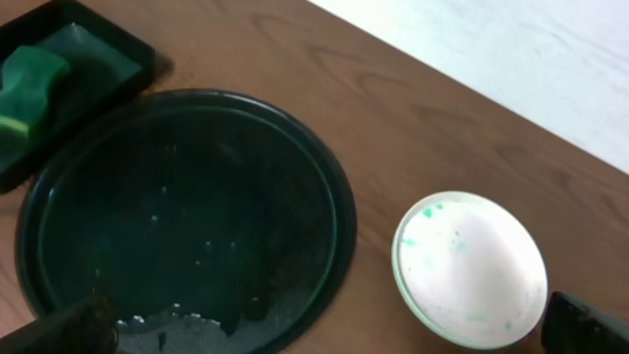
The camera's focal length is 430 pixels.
Less than 130 cm between the lens and the point at column 202, row 91? True or false? true
the depth at the point at column 71, row 102? Maybe 56.1 cm.
Along the viewing direction, how far away is the point at column 63, row 230? 47.1 cm.
I'd like the distance from the camera to the point at column 207, row 42. 65.8 cm, roughly.
Measure how far the point at column 390, row 24 and the point at column 207, row 42 are from each other. 28.9 cm or so.
Any idea how far the point at column 63, row 230 is from the point at column 267, row 239? They're about 22.0 cm apart.
the camera and the point at column 390, row 24 less than 30 cm apart? True or false? false
